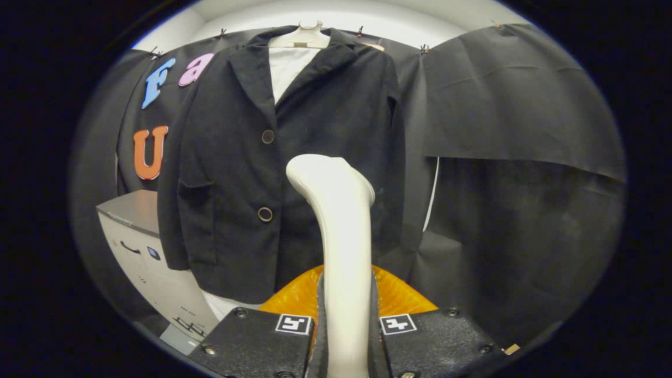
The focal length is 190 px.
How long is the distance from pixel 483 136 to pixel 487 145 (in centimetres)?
4.2

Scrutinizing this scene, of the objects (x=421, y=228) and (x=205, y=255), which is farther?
(x=421, y=228)

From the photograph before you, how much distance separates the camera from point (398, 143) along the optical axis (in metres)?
0.331

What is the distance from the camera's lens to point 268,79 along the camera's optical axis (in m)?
0.246

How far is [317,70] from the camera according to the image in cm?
24.3

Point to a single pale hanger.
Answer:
(302, 37)

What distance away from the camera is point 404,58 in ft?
2.318

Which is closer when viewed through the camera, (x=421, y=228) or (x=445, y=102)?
(x=445, y=102)

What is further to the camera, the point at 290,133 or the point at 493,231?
the point at 493,231

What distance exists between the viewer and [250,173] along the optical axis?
0.815 feet

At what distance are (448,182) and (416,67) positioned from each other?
71.5 cm

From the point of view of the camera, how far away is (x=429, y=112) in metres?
0.699

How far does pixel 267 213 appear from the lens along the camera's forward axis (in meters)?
0.251

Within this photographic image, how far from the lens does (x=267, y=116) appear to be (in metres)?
0.239

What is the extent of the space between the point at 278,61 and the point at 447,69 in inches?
29.63

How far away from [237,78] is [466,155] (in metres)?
0.697

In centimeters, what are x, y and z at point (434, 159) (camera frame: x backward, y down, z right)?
(-76.7, -15.7, 44.7)

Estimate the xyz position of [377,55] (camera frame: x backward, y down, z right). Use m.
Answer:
(-0.285, -0.320, 0.077)
